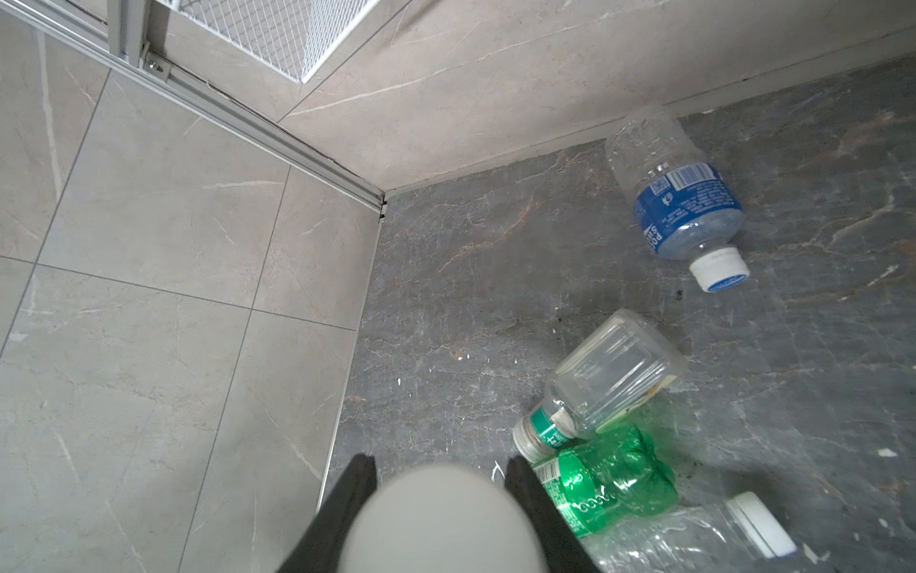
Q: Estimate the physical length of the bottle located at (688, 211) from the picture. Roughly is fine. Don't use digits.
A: sixteen centimetres
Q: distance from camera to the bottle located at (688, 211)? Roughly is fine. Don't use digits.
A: twenty-five centimetres
